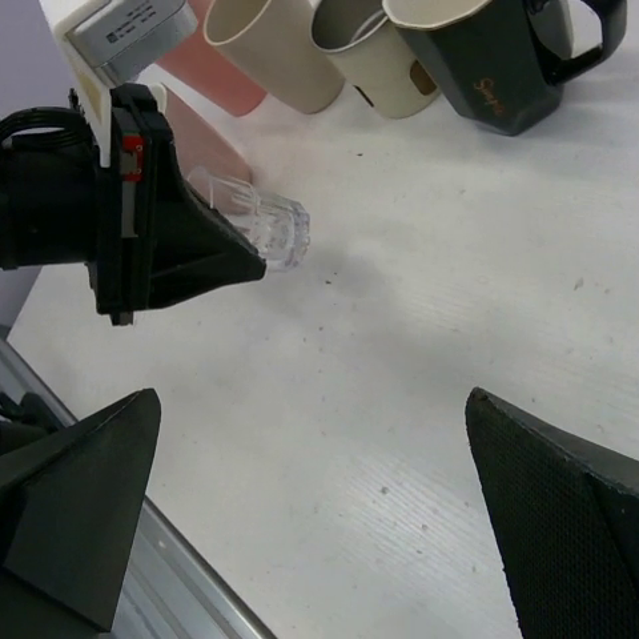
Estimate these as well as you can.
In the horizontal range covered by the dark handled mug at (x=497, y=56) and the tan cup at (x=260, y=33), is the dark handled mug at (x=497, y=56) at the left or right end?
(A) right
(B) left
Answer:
A
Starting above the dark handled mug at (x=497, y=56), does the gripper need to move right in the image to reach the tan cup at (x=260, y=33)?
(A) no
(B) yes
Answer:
A
